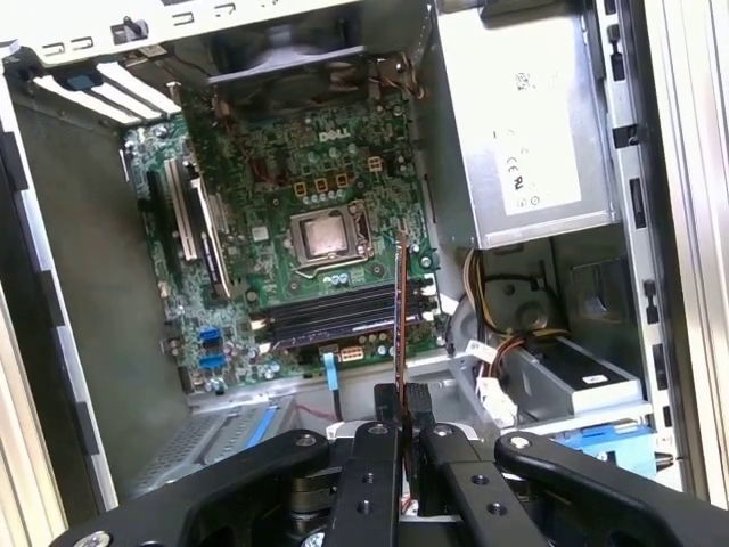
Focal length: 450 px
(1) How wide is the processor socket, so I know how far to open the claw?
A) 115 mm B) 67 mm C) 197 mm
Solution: B
